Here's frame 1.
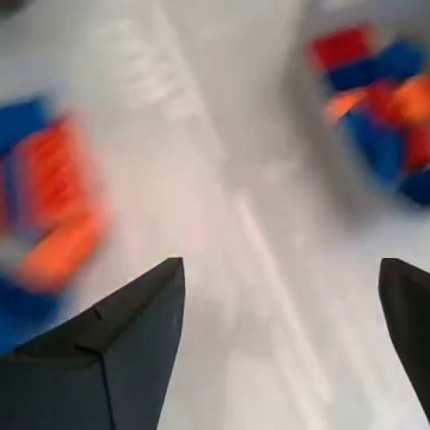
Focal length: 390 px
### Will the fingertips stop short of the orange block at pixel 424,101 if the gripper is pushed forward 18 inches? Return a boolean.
False

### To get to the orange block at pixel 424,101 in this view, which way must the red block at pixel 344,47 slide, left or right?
right

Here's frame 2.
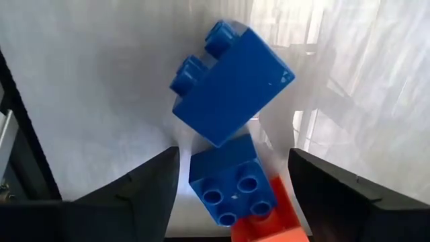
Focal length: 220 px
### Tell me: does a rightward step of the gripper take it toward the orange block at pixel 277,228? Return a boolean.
True

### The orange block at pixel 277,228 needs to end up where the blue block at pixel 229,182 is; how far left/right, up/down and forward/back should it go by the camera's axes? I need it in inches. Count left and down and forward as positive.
+0.8, -0.8, -0.2

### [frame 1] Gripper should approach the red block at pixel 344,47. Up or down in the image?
up

